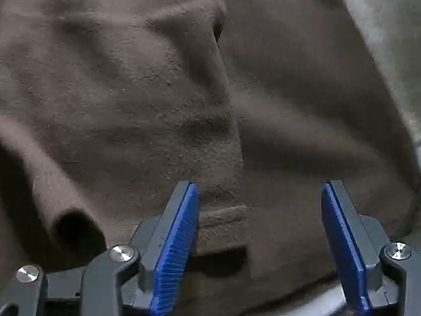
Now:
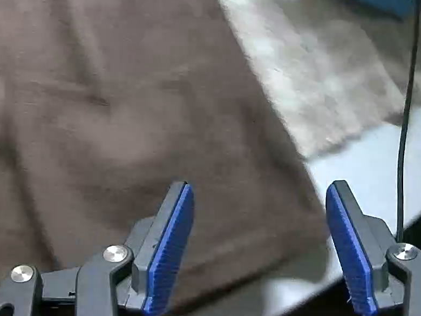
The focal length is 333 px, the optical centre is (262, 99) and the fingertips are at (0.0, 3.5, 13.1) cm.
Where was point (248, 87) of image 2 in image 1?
[365, 74]
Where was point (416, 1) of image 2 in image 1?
out of view
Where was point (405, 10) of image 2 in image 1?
out of view
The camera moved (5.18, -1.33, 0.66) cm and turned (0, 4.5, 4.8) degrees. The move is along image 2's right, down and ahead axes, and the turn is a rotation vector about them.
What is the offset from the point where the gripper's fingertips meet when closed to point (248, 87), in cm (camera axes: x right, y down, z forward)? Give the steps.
Same point in image 1: (365, 74)
Lens distortion: small
With the camera's turn undone = (365, 74) rotated by (0, -4.5, -4.8) degrees = (335, 67)
Parallax in x = 335 - 248 = 87 px
Pixels from centre = 335 - 262 = 73 px
Depth = (focal length × move right - pixels from centre × move ahead) / parallax = (333 × 5.18 - 73 × 0.66) / 87 = (1724.94 - 48.18) / 87 = 1676.76 / 87 = 19.3 cm
Right of the camera = (x - centre x) × depth / focal length = (248 - 262) × 19.3 / 333 = -0.8 cm
Down from the camera = (y - centre y) × depth / focal length = (87 - 99) × 19.3 / 333 = -0.7 cm
Offset = (right, down, depth) - fingertips = (-0.8, -0.7, 19.3) - (0.0, 3.5, 13.1) = (-0.8, -4.2, 6.2) cm
If I closed now, would that point be between the fingertips? no
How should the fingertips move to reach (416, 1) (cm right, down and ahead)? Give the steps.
Same point in image 1: out of view, so can't triangulate
Estimated depth ≈ 25.9 cm
Right of the camera ≈ 13.5 cm
Down from the camera ≈ -8.5 cm
Offset = (right, down, depth) - fingertips = (13.5, -8.5, 25.9) - (0.0, 3.5, 13.1) = (13.5, -12.0, 12.8) cm
If I closed now, would that point be between the fingertips? no
